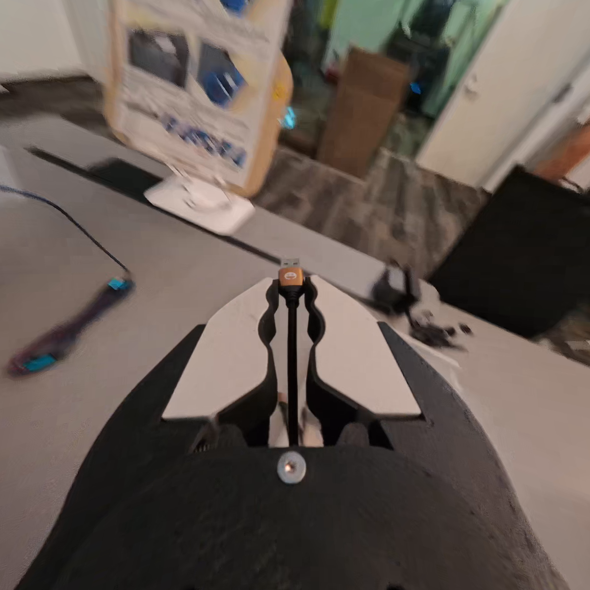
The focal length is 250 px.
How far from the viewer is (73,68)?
2.52 metres

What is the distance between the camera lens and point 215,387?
0.07 metres

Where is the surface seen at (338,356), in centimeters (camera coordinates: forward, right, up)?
(8.0, 1.4, -2.0)

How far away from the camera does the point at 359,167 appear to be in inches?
102.24

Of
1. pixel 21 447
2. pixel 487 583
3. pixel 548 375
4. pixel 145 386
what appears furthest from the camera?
pixel 548 375

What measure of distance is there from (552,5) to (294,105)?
288.4 centimetres

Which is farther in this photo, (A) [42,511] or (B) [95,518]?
(A) [42,511]

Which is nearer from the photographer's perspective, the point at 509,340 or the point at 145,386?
the point at 145,386

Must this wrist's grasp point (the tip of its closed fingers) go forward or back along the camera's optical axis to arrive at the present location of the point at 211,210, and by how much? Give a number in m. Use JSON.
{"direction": "forward", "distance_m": 0.483}

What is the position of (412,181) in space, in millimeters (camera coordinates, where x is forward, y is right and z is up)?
(3092, 1465, 1422)

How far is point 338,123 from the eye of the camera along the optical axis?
2.40m

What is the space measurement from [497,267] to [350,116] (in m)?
2.26

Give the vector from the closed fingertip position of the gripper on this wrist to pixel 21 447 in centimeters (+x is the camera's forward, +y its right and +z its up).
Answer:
(14.2, -31.5, -18.4)

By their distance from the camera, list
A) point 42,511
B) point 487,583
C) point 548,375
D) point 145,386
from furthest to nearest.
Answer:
1. point 548,375
2. point 42,511
3. point 145,386
4. point 487,583

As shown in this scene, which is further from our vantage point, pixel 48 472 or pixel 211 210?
pixel 211 210

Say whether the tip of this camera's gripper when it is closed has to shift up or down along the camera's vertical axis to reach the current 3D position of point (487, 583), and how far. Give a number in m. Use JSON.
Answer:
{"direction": "down", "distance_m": 0.050}

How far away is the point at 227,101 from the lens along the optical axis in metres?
0.43

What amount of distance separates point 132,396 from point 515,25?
4214 millimetres

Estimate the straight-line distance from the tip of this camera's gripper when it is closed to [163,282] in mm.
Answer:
409

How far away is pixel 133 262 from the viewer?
479 millimetres

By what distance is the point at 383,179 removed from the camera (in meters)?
2.89

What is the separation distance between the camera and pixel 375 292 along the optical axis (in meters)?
0.60

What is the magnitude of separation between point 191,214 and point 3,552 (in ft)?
1.89

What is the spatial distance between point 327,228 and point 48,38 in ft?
10.19

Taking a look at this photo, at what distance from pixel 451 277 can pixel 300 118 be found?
122.77 inches

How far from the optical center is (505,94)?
2.77m

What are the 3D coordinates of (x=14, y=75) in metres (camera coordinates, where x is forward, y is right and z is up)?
(2.160, -2.444, 1.916)
